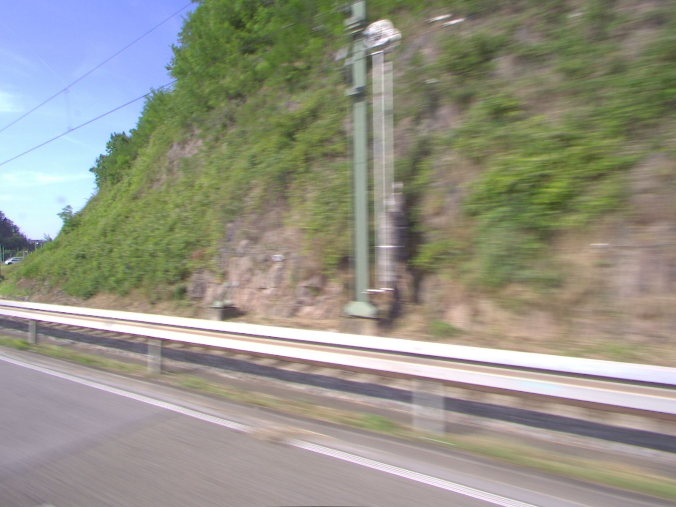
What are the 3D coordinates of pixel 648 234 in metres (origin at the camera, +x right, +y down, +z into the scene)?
(5.92, -0.35, 8.26)

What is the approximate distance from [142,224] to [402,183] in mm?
14042

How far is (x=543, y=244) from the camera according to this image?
8.96m

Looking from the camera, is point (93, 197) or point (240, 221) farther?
point (93, 197)

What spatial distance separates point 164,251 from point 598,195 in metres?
14.6

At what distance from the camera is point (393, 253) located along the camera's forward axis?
9.76 meters

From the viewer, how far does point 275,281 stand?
12.6 m

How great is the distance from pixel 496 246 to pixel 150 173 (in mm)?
24008

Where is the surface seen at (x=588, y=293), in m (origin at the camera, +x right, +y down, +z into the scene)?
(4.83, 0.74, 8.28)

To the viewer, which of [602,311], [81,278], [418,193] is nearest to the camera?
[602,311]

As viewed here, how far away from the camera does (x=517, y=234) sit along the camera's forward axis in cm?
889

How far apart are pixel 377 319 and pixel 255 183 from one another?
758 cm

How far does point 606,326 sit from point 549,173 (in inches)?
119

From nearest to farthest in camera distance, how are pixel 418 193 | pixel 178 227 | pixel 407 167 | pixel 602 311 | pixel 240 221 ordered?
pixel 602 311 < pixel 418 193 < pixel 407 167 < pixel 240 221 < pixel 178 227

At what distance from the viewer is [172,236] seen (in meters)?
16.7

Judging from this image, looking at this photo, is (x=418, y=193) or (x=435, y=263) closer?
(x=435, y=263)

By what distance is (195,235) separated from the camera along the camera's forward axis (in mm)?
15914

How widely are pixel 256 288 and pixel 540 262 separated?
26.3 feet

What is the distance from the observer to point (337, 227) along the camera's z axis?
11547mm

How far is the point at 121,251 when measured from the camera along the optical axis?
18508mm

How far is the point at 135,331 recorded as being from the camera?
5.94 metres

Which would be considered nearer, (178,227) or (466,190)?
(466,190)

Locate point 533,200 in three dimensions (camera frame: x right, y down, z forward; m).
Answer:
(4.03, -1.05, 8.83)
